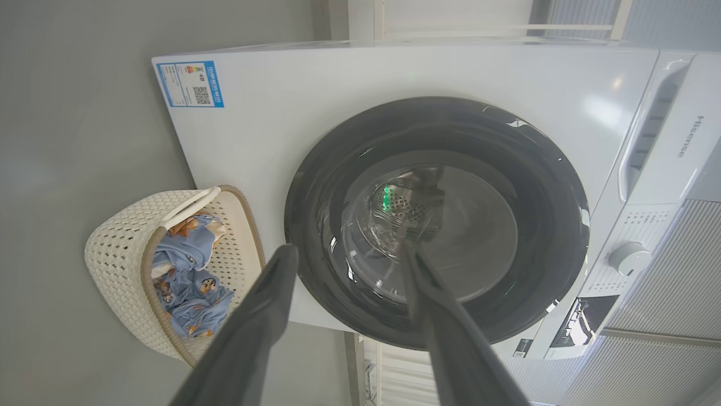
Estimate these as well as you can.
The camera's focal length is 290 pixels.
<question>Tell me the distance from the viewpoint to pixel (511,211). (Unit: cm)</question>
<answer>46.1</answer>
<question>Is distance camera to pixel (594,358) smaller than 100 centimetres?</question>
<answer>no</answer>
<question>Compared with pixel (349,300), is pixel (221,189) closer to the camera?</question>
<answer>yes</answer>
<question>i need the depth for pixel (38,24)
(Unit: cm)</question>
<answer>31.1</answer>
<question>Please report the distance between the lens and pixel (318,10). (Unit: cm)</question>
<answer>83.9</answer>
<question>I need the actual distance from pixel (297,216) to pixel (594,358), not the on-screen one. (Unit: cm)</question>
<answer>220.2</answer>
